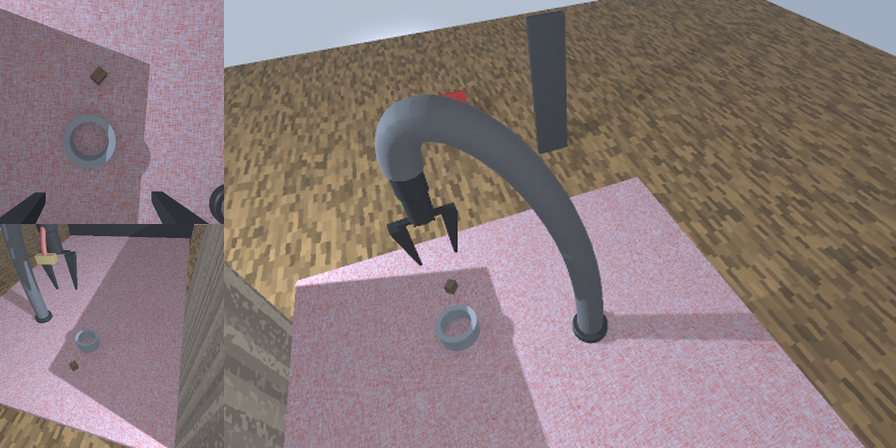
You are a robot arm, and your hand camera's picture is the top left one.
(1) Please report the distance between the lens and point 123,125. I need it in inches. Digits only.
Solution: 16.2
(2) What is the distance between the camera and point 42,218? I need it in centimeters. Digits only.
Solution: 39.9
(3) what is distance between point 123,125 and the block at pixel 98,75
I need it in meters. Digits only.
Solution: 0.120
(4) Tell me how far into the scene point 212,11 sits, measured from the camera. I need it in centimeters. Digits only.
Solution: 42.6
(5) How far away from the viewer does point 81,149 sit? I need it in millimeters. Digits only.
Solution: 406
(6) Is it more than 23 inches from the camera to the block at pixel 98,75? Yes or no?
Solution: No
